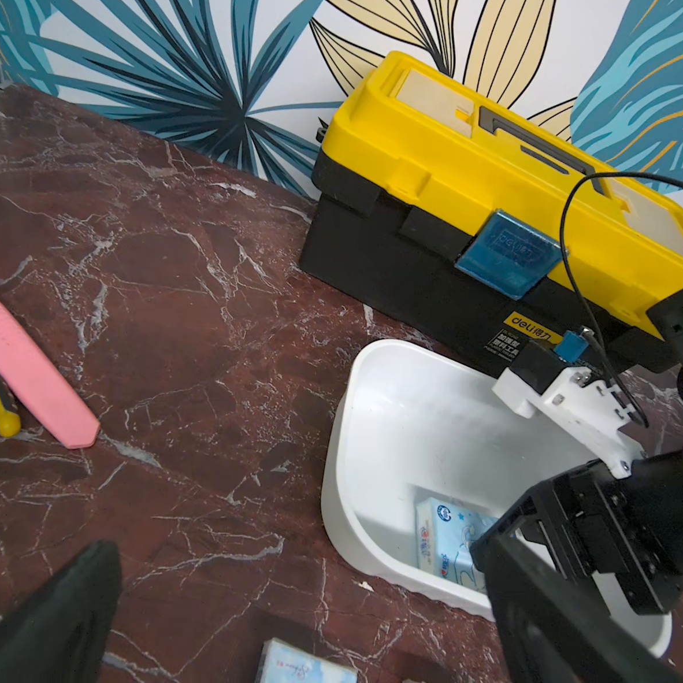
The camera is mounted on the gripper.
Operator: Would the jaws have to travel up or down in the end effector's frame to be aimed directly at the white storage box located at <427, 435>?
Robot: down
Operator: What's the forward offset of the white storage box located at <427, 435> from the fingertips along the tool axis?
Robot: 21.3 centimetres
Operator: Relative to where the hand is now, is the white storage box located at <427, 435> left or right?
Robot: right
